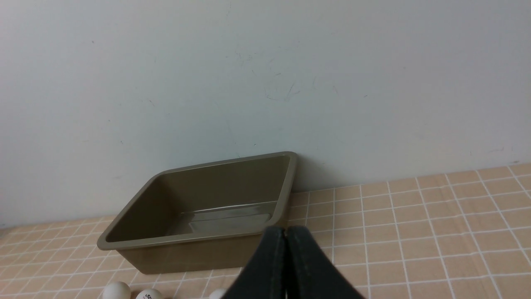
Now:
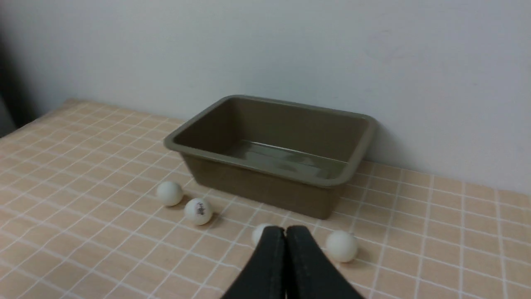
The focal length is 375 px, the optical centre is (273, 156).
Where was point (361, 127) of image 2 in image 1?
[285, 163]
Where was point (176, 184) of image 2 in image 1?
[122, 283]
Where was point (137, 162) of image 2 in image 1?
[79, 274]
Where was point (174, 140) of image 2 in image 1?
[107, 239]
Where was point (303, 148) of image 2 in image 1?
[239, 201]
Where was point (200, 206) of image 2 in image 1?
[148, 297]
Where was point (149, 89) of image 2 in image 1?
[75, 196]
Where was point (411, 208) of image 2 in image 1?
[348, 221]
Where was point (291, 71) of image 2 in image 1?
[202, 136]
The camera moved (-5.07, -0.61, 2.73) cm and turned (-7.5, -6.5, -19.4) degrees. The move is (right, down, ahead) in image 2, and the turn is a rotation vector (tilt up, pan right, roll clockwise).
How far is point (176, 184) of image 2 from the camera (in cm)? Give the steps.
Match in image 1: (122, 283)
Lens distortion: small
Without the rotation = (122, 283) rotated by (7.5, 6.5, 19.4) degrees = (149, 181)
Shift in x = 149 - 176 = -27 px
Pixels from centre = 149 - 273 = -124 px
Depth = (focal length * move right - pixels from centre * move ahead) / shift = (375 * (-5.07) - (-124) * 2.73) / (-27) = (-1901.25 - (-338.52)) / (-27) = -1562.73 / (-27) = 57.9 cm
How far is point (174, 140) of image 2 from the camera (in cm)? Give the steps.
Match in image 1: (107, 239)
Lens distortion: small
Without the rotation = (107, 239) rotated by (7.5, 6.5, 19.4) degrees = (148, 138)
Shift in x = 148 - 174 = -26 px
Pixels from centre = 148 - 273 = -125 px
Depth = (focal length * move right - pixels from centre * move ahead) / shift = (375 * (-5.07) - (-125) * 2.73) / (-26) = (-1901.25 - (-341.25)) / (-26) = -1560 / (-26) = 60.0 cm
